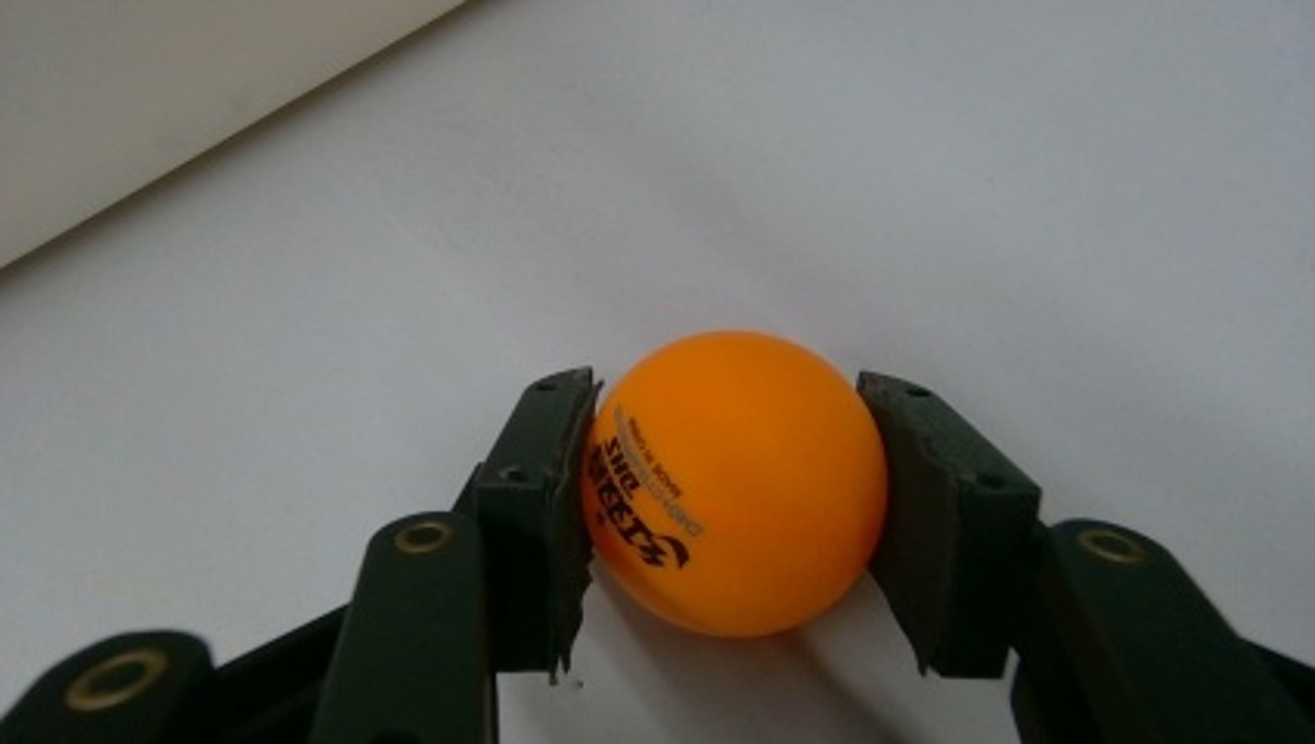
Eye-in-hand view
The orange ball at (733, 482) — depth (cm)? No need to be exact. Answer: 6
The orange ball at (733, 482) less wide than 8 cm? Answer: Yes.
